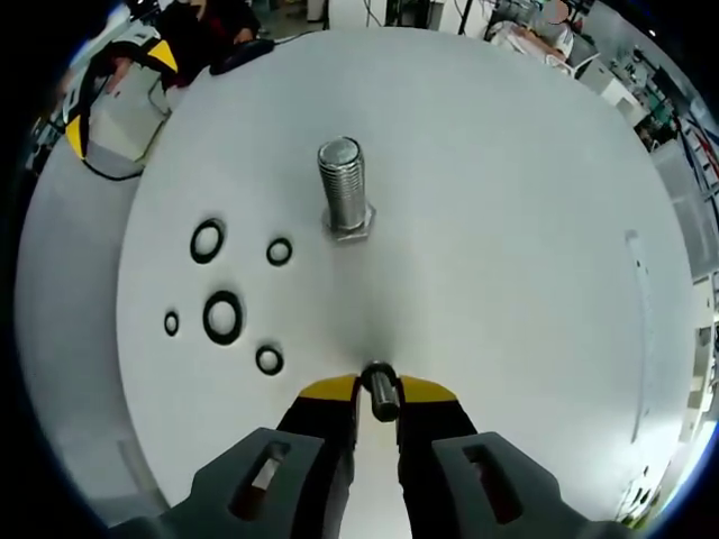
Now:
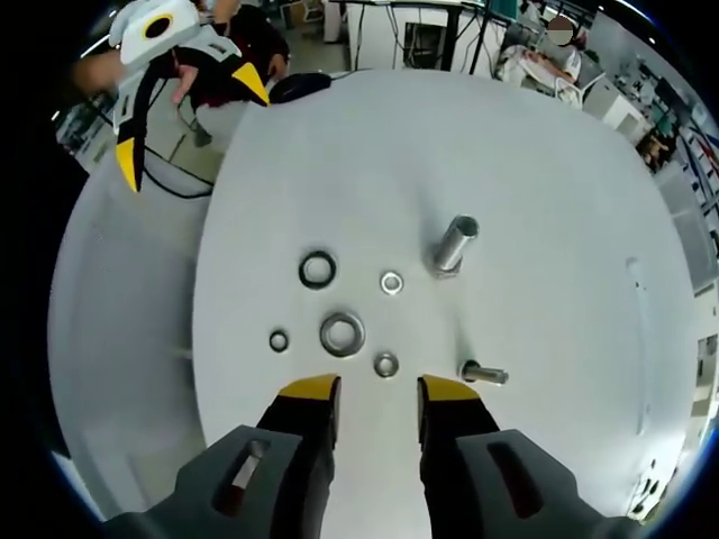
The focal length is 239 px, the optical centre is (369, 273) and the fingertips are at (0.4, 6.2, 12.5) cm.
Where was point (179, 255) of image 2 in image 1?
[109, 240]
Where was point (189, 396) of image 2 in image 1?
[120, 391]
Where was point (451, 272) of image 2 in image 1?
[356, 232]
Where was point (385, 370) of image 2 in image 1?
[269, 364]
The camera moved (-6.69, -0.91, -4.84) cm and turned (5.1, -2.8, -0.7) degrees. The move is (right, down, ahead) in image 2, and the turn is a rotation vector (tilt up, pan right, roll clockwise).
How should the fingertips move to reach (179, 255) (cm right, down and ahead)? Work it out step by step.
Match in image 1: (109, 240)
Lens distortion: too large to triangulate
Depth by eye ≈ 20.4 cm
Right of the camera ≈ -21.3 cm
Down from the camera ≈ -2.0 cm
From the fingertips = (right, down, depth) − fingertips = (-21.3, -2.0, 20.4) − (0.4, 6.2, 12.5) = (-21.7, -8.2, 7.9) cm
Between the fingers? no
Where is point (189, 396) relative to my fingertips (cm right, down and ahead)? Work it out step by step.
Match in image 1: (120, 391)
Lens distortion: too large to triangulate
Depth by eye ≈ 16.8 cm
Right of the camera ≈ -18.6 cm
Down from the camera ≈ 12.8 cm
From the fingertips = (right, down, depth) − fingertips = (-18.6, 12.8, 16.8) − (0.4, 6.2, 12.5) = (-19.0, 6.6, 4.3) cm
Between the fingers? no
